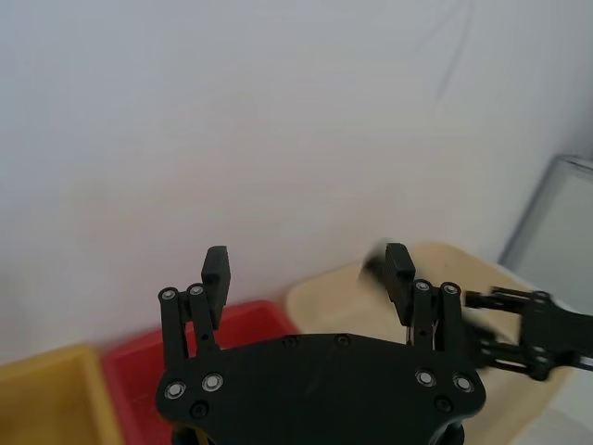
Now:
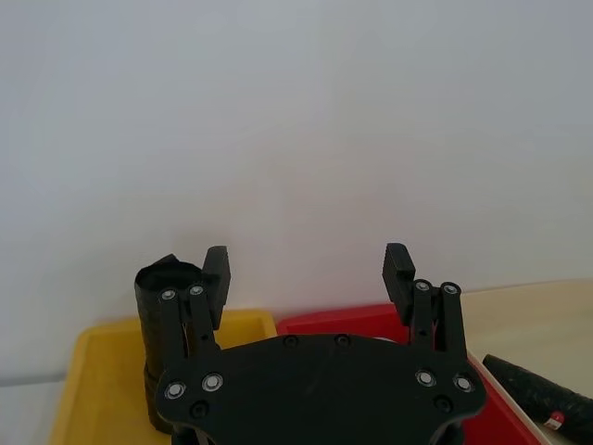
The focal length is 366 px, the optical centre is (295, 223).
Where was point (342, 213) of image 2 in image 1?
[158, 219]
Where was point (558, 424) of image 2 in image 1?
hidden
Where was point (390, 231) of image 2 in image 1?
[218, 231]
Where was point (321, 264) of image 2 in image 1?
[143, 278]
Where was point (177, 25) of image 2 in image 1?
out of view
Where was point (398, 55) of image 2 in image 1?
[200, 37]
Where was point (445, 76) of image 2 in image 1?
[255, 64]
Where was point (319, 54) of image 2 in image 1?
[95, 29]
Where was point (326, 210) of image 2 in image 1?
[137, 218]
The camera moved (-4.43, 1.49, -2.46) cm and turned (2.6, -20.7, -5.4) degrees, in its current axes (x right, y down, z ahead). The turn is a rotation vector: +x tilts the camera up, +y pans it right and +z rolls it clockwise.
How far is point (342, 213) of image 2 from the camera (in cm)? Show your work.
In image 1: (158, 219)
Lens distortion: small
Without the rotation = (158, 219) rotated by (-2.6, 20.7, 5.4) degrees = (296, 229)
Disparity in x = 296 − 342 = -46 px
Pixels from centre = 296 − 295 = 1 px
Depth = (focal length × move right − pixels from centre × move ahead) / disparity = (366 × (-4.43) − 1 × (-2.46)) / (-46) = (-1621.38 − (-2.46)) / (-46) = -1618.92 / (-46) = 35.2 cm
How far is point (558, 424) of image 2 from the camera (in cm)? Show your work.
In image 1: hidden, so can't triangulate
Depth ≈ 36.1 cm
